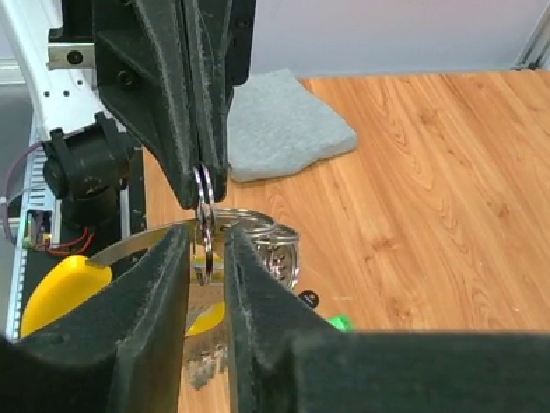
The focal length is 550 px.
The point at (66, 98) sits 51 centimetres from the camera.
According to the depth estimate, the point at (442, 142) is 82 centimetres from the camera.
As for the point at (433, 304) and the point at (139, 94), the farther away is the point at (433, 304).
